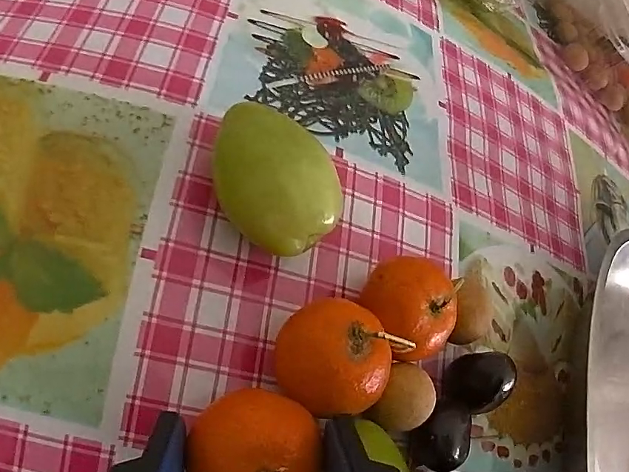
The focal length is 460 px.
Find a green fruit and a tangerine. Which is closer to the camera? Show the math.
Green fruit: pixel (276, 182), depth ≈ 13.2 cm
Tangerine: pixel (255, 447), depth ≈ 11.1 cm
Depths: 11.1 < 13.2
Closer: tangerine
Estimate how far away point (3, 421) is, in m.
0.122
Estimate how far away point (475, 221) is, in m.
0.201
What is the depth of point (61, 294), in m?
0.137
